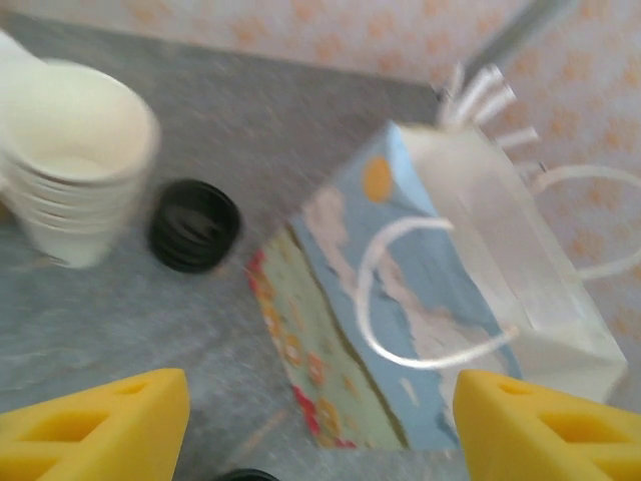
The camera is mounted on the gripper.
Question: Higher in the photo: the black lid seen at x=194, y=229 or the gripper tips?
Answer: the black lid seen at x=194, y=229

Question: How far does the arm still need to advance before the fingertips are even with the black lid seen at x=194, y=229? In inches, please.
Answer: 11.4 in

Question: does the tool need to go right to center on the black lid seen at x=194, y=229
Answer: no

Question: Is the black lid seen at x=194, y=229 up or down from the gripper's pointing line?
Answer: down

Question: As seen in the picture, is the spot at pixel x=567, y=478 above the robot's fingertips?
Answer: no

